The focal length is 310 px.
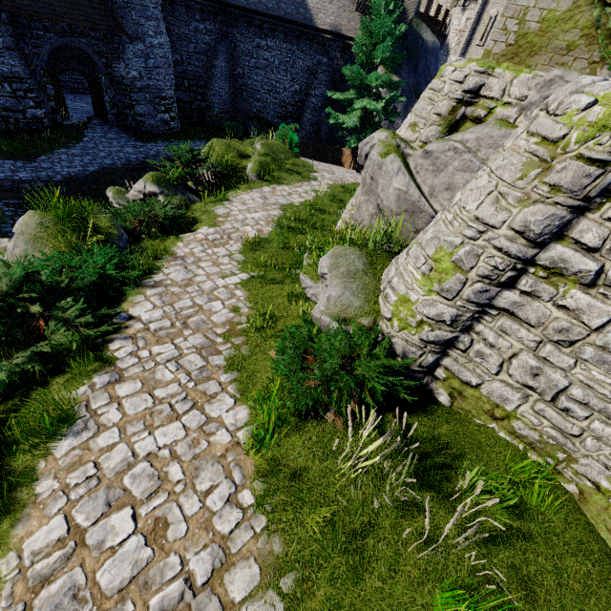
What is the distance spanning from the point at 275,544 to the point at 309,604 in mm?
569

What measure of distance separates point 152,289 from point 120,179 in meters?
12.5

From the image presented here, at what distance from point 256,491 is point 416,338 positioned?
3.21m

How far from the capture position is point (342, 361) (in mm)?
4766

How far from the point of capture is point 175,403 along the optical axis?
14.0ft

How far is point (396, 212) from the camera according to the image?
629 cm

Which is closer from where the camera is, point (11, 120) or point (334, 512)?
point (334, 512)

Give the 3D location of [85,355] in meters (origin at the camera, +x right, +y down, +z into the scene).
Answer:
(-3.11, 0.71, 4.32)

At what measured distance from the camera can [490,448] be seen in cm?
454

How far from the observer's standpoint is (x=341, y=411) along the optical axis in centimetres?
434

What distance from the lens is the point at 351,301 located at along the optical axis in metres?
5.36

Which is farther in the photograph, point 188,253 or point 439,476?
point 188,253

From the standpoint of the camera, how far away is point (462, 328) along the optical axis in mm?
4730

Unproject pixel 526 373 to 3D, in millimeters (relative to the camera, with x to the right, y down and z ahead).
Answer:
(3159, 976, 4367)

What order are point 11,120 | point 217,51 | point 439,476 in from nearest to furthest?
point 439,476, point 11,120, point 217,51

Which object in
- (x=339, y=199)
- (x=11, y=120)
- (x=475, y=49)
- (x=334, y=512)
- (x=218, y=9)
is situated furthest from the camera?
(x=475, y=49)

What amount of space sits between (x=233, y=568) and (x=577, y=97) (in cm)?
616

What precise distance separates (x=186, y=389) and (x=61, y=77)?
1277 inches

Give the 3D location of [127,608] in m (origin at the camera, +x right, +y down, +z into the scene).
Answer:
(-1.53, 2.61, 2.63)

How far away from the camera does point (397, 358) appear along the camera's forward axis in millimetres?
5277

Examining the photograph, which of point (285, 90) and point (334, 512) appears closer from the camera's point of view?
point (334, 512)

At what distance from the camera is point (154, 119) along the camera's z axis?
21.9 m

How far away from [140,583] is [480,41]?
1754 inches
